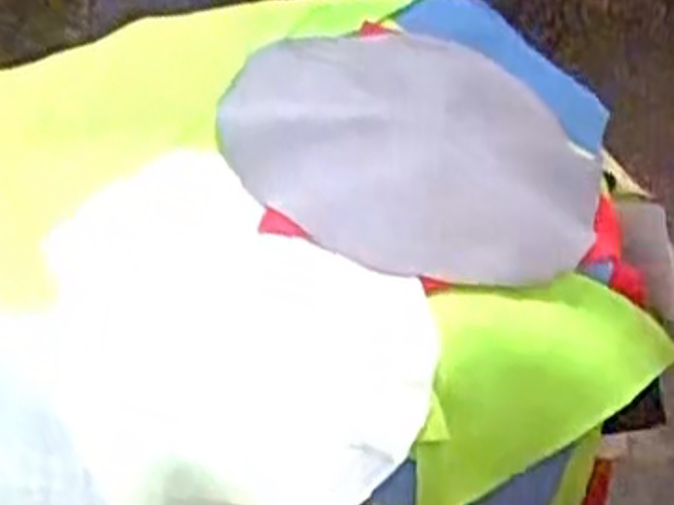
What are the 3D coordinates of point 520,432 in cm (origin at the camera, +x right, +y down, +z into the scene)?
(7.9, 7.7, 54.5)

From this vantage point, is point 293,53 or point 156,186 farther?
point 293,53

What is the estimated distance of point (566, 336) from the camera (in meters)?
0.580

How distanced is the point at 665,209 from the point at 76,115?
1.046ft

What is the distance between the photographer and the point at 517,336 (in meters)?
0.559

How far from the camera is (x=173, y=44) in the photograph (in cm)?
68.4

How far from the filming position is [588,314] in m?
0.593

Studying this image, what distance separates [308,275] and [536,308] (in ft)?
0.337

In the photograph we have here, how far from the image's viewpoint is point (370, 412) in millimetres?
504

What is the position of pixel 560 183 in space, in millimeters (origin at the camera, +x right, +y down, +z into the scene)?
(119, -38, 682)

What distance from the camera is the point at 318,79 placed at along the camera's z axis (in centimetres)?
65.0

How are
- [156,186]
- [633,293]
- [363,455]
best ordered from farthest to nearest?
[633,293], [156,186], [363,455]

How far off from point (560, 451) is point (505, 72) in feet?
0.857

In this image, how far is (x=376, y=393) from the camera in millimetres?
511

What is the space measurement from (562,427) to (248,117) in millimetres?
217

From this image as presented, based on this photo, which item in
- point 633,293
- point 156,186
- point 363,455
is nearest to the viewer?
point 363,455

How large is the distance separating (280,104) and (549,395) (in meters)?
0.194

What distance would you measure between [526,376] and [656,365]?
0.088 m

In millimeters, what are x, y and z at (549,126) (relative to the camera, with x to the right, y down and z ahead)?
(119, -71, 717)

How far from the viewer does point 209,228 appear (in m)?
0.560

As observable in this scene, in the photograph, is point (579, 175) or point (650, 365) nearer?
point (650, 365)

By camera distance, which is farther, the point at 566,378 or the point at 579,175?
the point at 579,175

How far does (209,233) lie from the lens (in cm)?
56.0
